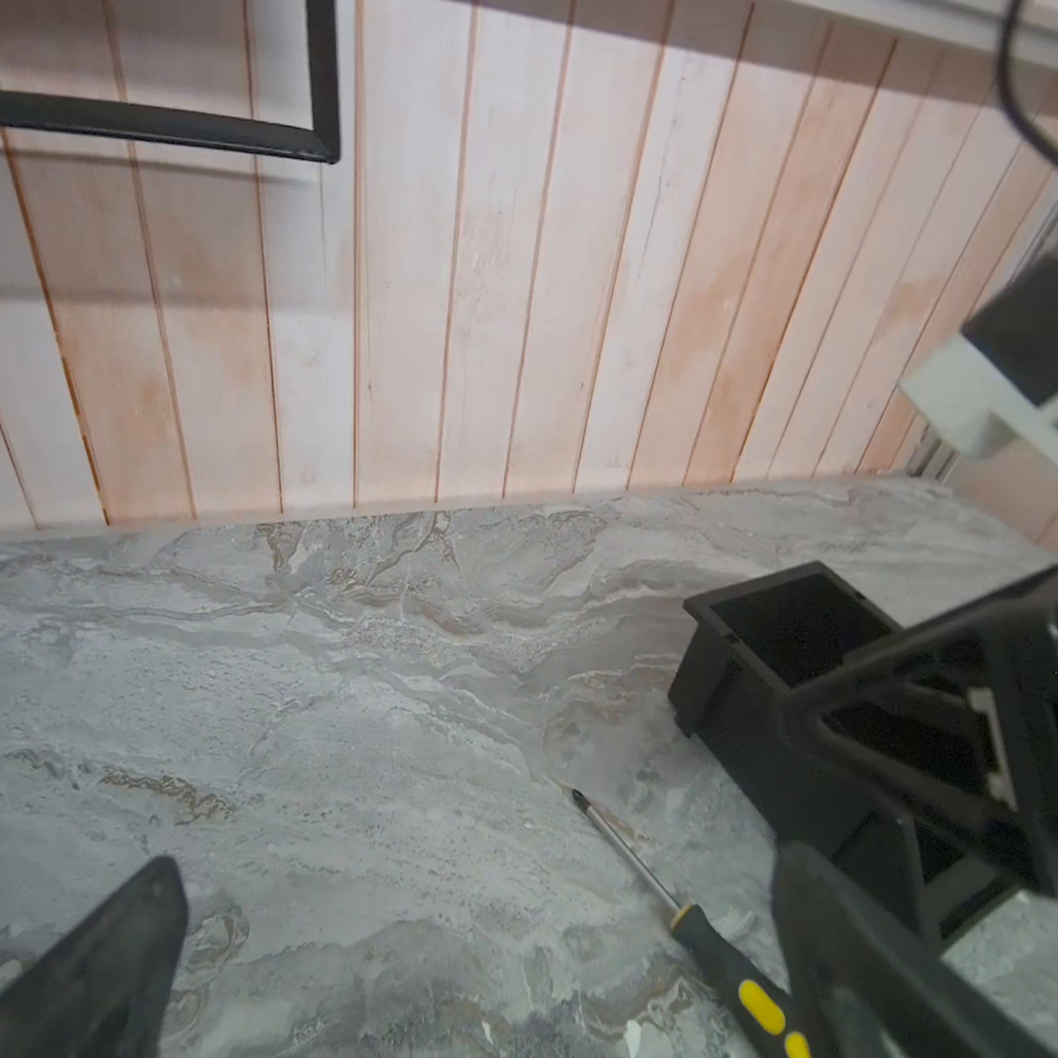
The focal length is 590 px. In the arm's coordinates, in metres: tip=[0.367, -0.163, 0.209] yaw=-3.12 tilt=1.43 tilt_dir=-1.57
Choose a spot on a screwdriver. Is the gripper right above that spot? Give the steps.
Screwdriver: pixel (756, 1001)
Going straight down, the gripper lands: below the image
Gap right in the image ≈ 0.134 m
Gap up in the image ≈ 0.048 m
Image right, in the arm's axes = (cos(yaw), sin(yaw)) = (cos(-3.12), sin(-3.12)) = (-1.000, -0.022)
Image up, in the arm's axes = (-sin(yaw), cos(yaw)) = (0.022, -1.000)
Move = gap right · image right + gap up · image up = 0.134 · (-1.000, -0.022) + 0.048 · (0.022, -1.000) = (-0.133, -0.051) m
Target = tip + move = (0.367, -0.163) + (-0.133, -0.051) = (0.234, -0.214) m
Length of the move = √((-0.133)² + (-0.051)²) = 0.142 m
Lined up (within 0.02 m)? 0.142 ≥ 0.02, so no
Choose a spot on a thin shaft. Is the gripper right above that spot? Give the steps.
Thin shaft: pixel (580, 799)
Going straight down, the gripper lands: below the image
Gap right in the image ≈ 0.076 m
Gap up in the image ≈ 0.138 m
Image right, in the arm's axes = (cos(yaw), sin(yaw)) = (cos(-3.12), sin(-3.12)) = (-1.000, -0.022)
Image up, in the arm's axes = (-sin(yaw), cos(yaw)) = (0.022, -1.000)
Move = gap right · image right + gap up · image up = 0.076 · (-1.000, -0.022) + 0.138 · (0.022, -1.000) = (-0.073, -0.140) m
Target = tip + move = (0.367, -0.163) + (-0.073, -0.140) = (0.294, -0.303) m
Length of the move = √((-0.073)² + (-0.140)²) = 0.158 m
Lined up (within 0.02 m)? 0.158 ≥ 0.02, so no
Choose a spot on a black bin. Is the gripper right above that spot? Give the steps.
Black bin: pixel (780, 626)
Going straight down, the gripper lands: below the image
Gap right in the image ≈ 0.207 m
Gap up in the image ≈ 0.229 m
Image right, in the arm's axes = (cos(yaw), sin(yaw)) = (cos(-3.12), sin(-3.12)) = (-1.000, -0.022)
Image up, in the arm's axes = (-sin(yaw), cos(yaw)) = (0.022, -1.000)
Move = gap right · image right + gap up · image up = 0.207 · (-1.000, -0.022) + 0.229 · (0.022, -1.000) = (-0.202, -0.234) m
Target = tip + move = (0.367, -0.163) + (-0.202, -0.234) = (0.165, -0.397) m
Length of the move = √((-0.202)² + (-0.234)²) = 0.309 m
Lined up (within 0.02 m)? 0.309 ≥ 0.02, so no
